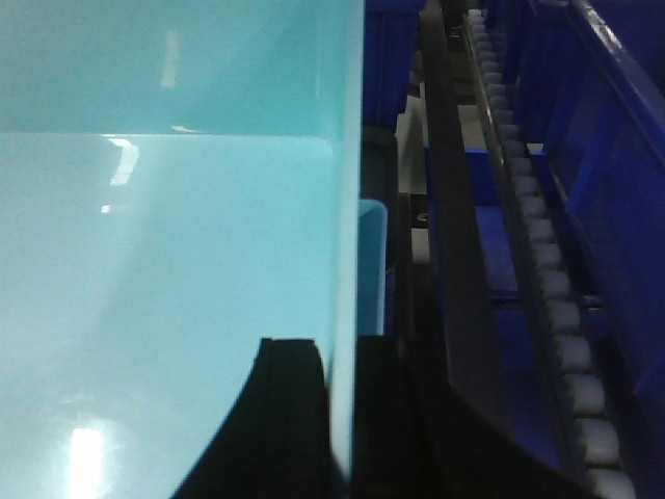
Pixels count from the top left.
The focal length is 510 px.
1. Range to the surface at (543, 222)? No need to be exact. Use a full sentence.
The range from the camera to the surface at (543, 222) is 0.50 m.
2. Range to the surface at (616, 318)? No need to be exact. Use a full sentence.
The range from the camera to the surface at (616, 318) is 0.40 m.
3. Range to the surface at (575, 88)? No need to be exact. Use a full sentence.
The range from the camera to the surface at (575, 88) is 0.47 m.
